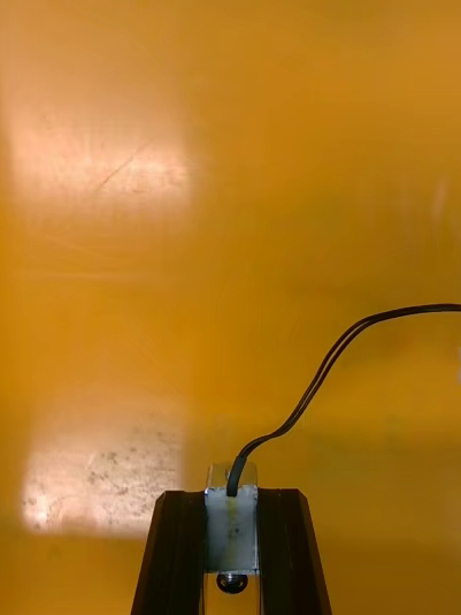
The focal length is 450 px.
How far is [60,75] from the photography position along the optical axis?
0.105m

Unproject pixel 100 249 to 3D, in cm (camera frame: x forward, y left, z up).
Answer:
(11.6, 3.3, 1.5)

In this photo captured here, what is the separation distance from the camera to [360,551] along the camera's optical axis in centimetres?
13.7

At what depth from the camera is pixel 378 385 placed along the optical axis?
0.403 ft

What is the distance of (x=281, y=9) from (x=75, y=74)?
5.0 centimetres

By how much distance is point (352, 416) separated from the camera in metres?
0.126

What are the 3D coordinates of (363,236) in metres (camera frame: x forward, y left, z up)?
(0.112, -0.033, 0.018)

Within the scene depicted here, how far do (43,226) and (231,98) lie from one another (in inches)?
2.24

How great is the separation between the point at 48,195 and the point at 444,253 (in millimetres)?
101

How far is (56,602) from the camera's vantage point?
0.147 metres

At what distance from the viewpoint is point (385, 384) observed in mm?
123

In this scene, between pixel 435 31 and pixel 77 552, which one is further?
pixel 77 552

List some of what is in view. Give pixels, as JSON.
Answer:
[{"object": "thin black cable", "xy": [415, 311]}]

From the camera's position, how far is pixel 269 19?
0.100 meters

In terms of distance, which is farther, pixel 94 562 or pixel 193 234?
pixel 94 562

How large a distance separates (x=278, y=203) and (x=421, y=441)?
0.254 feet

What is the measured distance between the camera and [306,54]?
10.2 cm
